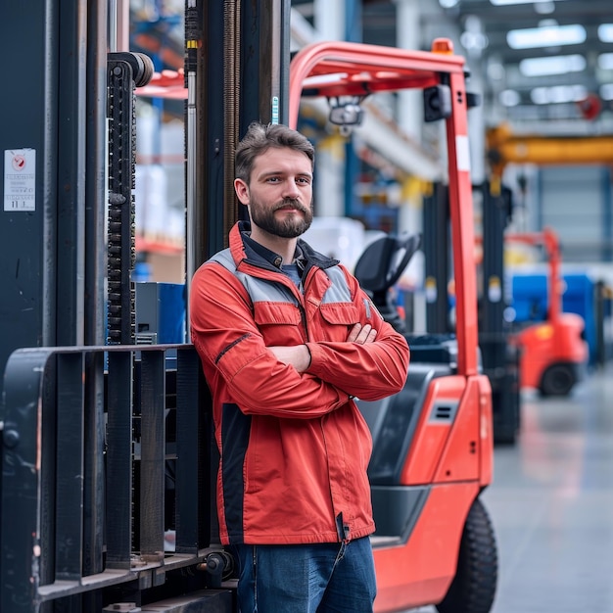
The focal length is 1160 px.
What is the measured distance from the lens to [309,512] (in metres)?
2.69

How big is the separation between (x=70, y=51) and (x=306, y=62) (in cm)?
151

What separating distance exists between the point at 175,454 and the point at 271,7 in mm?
1279

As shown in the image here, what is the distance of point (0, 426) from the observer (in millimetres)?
2412

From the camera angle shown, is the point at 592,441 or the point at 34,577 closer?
the point at 34,577

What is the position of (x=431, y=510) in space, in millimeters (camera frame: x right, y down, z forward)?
(491, 802, 4578)

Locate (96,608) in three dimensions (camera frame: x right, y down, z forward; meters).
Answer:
(-0.51, 0.73, 2.82)

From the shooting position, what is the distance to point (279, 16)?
3.31 metres

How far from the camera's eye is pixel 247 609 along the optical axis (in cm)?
282

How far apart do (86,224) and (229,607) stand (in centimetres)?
110

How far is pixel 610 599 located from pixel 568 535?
1.86m

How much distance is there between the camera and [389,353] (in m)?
2.88

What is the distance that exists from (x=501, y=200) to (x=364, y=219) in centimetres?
1234

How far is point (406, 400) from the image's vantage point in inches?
186

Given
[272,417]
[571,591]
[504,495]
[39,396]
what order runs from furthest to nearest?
[504,495]
[571,591]
[272,417]
[39,396]

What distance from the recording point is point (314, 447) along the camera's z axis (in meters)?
2.74

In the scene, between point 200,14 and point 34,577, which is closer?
point 34,577

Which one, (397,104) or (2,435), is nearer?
(2,435)

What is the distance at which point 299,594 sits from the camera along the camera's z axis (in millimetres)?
2729

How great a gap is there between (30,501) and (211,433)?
811 millimetres

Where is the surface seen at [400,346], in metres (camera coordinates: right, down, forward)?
(0.24, 0.10, 2.96)

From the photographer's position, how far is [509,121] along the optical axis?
120 feet

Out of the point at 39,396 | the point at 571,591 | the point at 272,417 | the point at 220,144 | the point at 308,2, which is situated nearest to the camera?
the point at 39,396
